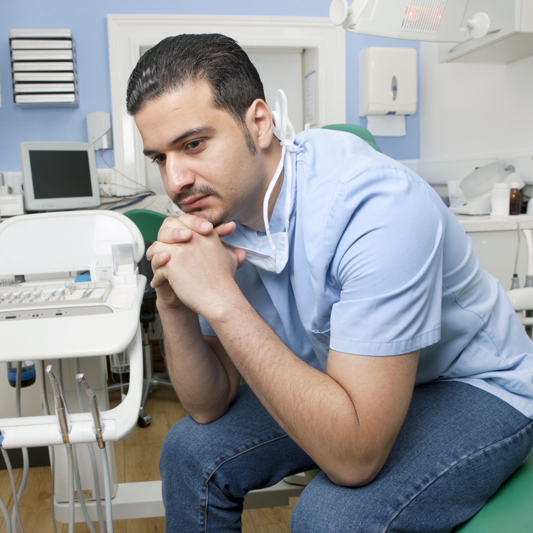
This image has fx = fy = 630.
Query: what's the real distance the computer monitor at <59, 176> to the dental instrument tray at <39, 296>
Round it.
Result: 1.5 meters.
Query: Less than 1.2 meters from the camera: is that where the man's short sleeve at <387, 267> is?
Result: Yes.
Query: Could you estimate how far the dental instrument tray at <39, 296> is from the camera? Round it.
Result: 1.2 meters.
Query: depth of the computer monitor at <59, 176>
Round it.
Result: 2.6 meters.
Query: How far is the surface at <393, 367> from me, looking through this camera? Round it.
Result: 0.9 meters.
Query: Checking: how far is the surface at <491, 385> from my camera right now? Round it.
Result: 1.1 meters.
